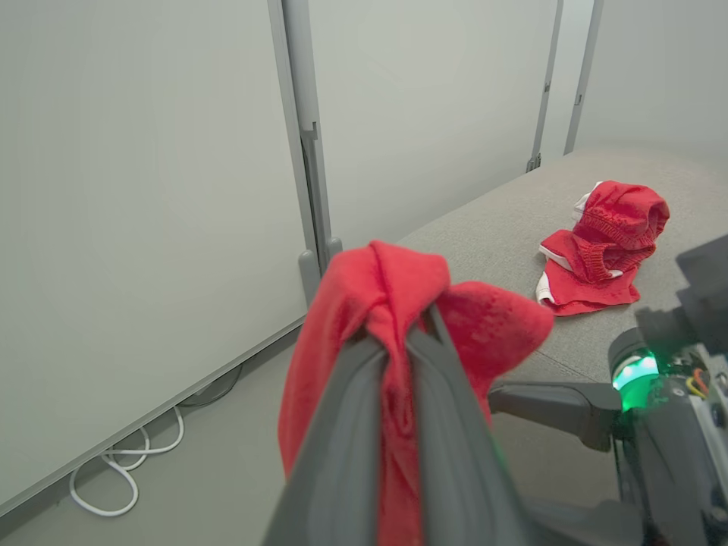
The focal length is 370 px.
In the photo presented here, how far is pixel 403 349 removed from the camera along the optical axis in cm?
7.6

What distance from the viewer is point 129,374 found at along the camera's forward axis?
25.59 inches

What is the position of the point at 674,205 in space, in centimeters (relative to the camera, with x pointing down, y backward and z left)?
(-11.9, -59.2, -55.4)

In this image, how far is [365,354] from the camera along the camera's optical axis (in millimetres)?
75

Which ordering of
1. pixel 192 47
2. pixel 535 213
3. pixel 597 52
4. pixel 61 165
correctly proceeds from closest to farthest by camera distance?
pixel 61 165 → pixel 192 47 → pixel 535 213 → pixel 597 52

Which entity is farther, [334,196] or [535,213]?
[334,196]

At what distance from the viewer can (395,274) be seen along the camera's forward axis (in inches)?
3.41

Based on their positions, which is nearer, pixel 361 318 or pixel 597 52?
pixel 361 318

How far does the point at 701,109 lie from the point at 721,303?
1.356m

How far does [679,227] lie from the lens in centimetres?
52.9

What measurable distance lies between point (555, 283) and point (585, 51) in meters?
1.147

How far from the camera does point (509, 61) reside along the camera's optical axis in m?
1.073

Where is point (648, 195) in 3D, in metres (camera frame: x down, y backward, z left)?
(-0.091, -0.392, -0.333)

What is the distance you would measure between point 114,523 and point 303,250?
1.823 feet

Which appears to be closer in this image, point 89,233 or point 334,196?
point 89,233

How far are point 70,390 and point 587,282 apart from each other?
0.750 meters

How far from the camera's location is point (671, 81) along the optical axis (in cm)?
97.8

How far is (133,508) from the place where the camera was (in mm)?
633

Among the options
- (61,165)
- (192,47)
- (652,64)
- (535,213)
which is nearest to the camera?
(61,165)

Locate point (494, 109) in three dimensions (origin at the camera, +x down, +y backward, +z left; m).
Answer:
(-0.518, -1.116, -0.411)

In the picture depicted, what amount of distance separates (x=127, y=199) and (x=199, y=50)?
0.239 meters

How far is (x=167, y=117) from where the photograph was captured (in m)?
0.553

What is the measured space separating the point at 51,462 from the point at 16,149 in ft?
1.545
